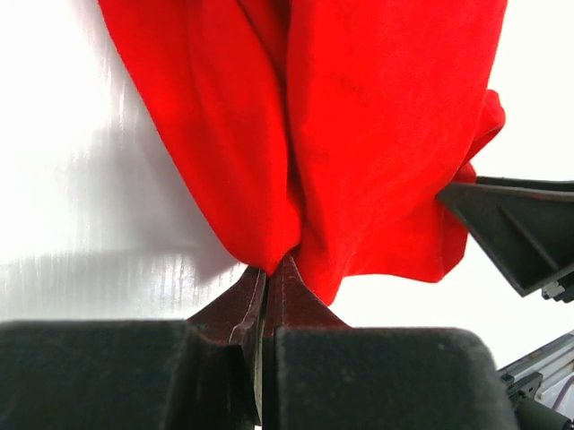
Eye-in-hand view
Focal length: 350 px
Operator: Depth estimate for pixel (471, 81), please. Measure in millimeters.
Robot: 161 mm from the camera.
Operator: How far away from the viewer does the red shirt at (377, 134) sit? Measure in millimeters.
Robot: About 144 mm from the camera.
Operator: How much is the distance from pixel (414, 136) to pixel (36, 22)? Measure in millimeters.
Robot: That's roughly 154 mm.
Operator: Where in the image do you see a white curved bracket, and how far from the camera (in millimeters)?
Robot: The camera can't see the white curved bracket from here.
